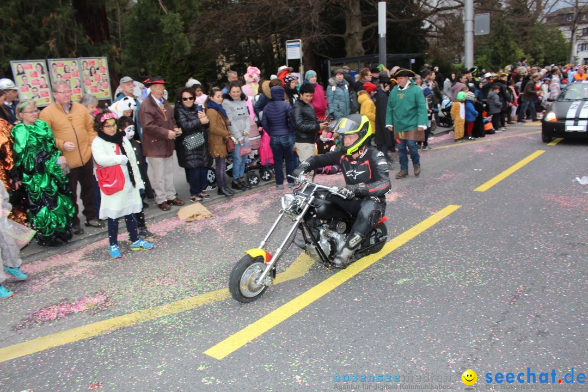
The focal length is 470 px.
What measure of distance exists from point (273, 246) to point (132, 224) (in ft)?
5.94

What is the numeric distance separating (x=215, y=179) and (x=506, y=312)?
5.86 metres

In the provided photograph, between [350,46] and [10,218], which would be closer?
[10,218]

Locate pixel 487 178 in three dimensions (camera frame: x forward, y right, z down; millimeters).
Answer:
(8648, 3581, -327)

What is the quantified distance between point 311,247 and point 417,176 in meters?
4.88

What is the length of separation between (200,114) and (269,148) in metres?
1.81

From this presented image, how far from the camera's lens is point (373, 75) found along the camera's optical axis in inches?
492

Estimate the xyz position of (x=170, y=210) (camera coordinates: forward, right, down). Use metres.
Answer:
(7.44, -1.97, 0.24)

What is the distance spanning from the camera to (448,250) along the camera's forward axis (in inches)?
215

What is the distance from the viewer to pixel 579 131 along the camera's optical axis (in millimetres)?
11039

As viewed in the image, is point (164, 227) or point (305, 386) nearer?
point (305, 386)

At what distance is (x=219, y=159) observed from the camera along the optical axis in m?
8.17

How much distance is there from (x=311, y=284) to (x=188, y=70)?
24.5m

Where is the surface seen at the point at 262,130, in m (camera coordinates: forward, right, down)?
(9.14, -0.62, -1.27)

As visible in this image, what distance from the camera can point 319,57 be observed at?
26234 mm

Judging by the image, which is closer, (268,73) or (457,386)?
(457,386)

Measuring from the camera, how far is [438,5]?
23.0 metres

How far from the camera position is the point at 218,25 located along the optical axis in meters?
23.3

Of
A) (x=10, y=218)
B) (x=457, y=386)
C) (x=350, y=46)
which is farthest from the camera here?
(x=350, y=46)

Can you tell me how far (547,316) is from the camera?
155 inches

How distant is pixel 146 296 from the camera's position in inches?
184

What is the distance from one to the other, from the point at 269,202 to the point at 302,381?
15.5 ft

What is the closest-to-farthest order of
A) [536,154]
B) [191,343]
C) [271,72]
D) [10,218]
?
[191,343] < [10,218] < [536,154] < [271,72]
